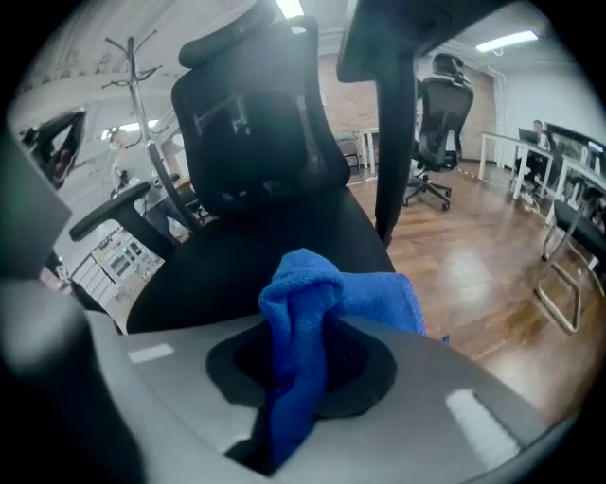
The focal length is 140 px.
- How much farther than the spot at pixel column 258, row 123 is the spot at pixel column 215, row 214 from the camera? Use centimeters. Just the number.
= 15.9
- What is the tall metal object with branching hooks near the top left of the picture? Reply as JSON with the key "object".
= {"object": "coat stand"}
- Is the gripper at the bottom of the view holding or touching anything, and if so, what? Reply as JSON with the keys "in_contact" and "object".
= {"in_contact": true, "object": "blue cloth"}
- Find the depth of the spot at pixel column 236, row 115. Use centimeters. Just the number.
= 27.3
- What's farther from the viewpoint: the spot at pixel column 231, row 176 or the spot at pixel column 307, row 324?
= spot at pixel column 231, row 176
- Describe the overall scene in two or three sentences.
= This is a fisheye view of an office with a wooden floor, white desks and a brick wall in the background. A black office chair stands close to the camera, with another one further back. A person is sitting at a desk on the right, and a coat stand is on the left.
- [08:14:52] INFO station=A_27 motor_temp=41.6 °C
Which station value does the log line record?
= The log line records the station as A_27.
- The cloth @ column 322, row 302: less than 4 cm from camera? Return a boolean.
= false
